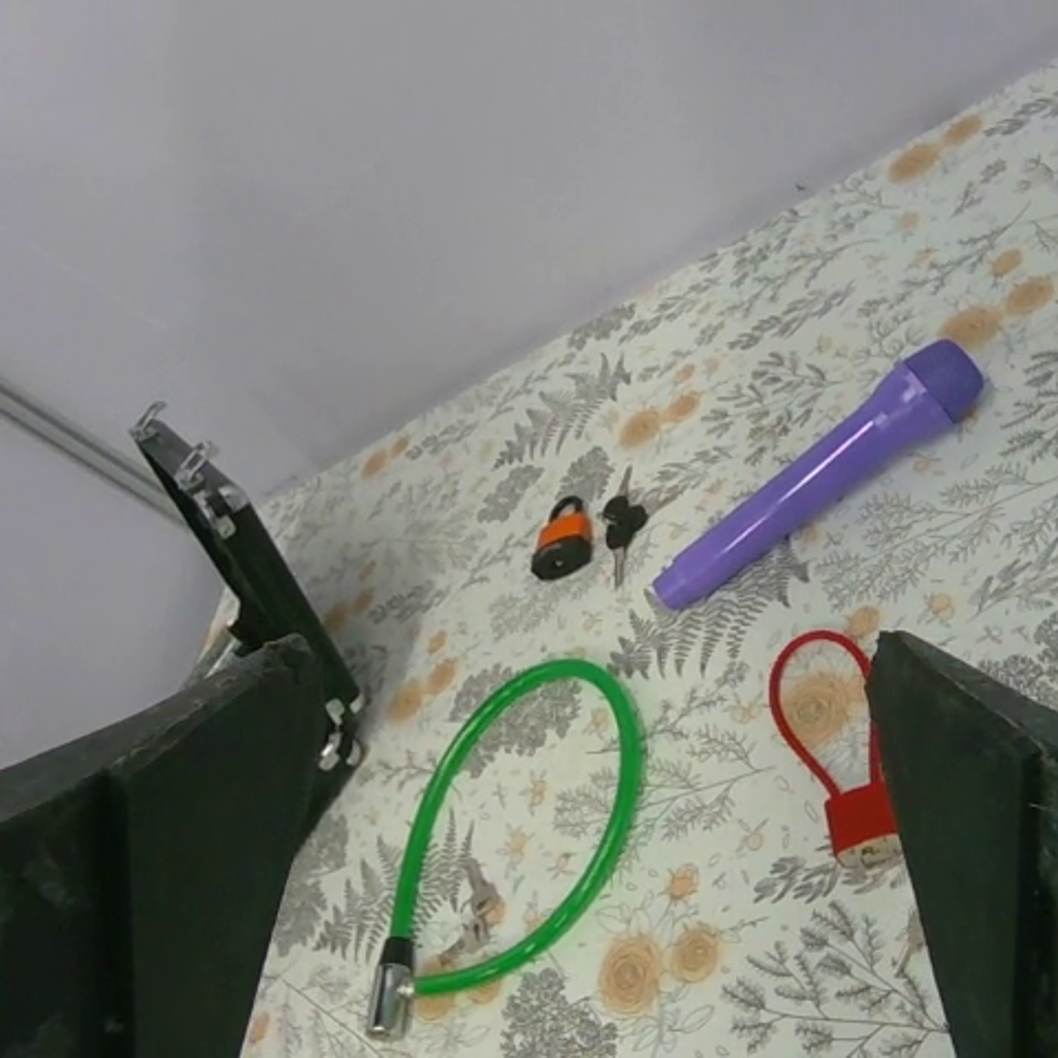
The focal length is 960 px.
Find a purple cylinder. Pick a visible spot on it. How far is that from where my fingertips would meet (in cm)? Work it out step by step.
Where the fingertips would meet: at (594, 657), depth: about 14.9 cm
Purple cylinder: at (924, 395), depth: about 54.3 cm
Ahead = object depth - fingertip depth = 54.3 - 14.9 = 39.4 cm
Right of the fingertips: about 18.6 cm
Down from the fingertips: about -10.1 cm
Distance = sqrt(ahead^2 + right^2 + down^2) = sqrt(39.4^2 + 18.6^2 + (-10.1)^2) = 44.7 cm
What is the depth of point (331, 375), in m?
1.004
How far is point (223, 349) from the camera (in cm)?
98.3
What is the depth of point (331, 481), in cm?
108.1
